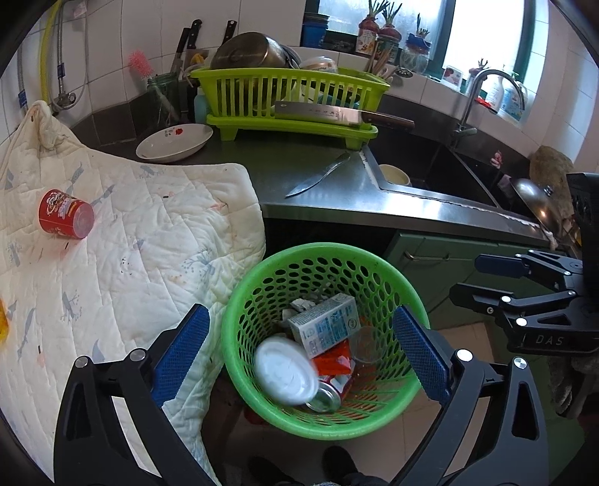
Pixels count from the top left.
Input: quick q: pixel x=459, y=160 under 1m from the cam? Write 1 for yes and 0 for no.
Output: 1
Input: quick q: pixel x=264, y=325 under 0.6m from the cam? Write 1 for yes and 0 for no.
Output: 1
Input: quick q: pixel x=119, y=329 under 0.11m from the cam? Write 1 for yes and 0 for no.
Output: 0
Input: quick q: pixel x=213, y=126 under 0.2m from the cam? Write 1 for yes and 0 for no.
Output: 0
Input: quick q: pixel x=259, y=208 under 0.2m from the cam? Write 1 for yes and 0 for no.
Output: 0
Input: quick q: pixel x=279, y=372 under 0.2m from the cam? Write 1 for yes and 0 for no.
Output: 0
